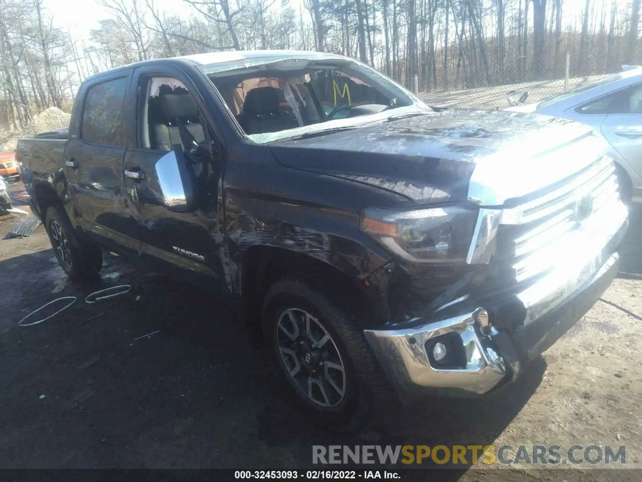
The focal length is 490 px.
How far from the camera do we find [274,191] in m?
2.47

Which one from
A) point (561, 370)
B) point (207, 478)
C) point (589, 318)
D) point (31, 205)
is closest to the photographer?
point (207, 478)

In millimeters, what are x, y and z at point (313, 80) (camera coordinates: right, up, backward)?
(-56, 1195, -3691)

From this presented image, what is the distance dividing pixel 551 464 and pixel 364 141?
1.79m

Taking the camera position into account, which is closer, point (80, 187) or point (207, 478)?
point (207, 478)

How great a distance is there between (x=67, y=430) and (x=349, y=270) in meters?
2.06

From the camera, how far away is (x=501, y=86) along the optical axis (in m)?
18.7

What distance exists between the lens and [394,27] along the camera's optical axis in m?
27.7

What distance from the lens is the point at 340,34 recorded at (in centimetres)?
2614

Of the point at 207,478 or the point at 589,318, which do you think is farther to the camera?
the point at 589,318

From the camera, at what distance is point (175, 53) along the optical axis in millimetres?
23828

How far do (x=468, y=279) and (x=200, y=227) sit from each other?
5.51 feet

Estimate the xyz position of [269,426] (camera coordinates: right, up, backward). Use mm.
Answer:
(-291, -1044, -2783)

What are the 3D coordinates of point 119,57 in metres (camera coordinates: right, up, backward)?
(-11.49, 10.43, -28.16)

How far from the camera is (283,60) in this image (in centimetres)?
354

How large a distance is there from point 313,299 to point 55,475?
5.49 ft

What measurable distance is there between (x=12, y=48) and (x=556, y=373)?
127 ft

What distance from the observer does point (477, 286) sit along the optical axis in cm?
210

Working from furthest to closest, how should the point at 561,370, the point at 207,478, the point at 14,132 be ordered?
the point at 14,132 → the point at 561,370 → the point at 207,478

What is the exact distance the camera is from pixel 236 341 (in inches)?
149

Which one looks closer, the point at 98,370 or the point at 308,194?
the point at 308,194

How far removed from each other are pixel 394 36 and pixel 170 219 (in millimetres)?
27364

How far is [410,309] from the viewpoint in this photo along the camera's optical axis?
2.09 m
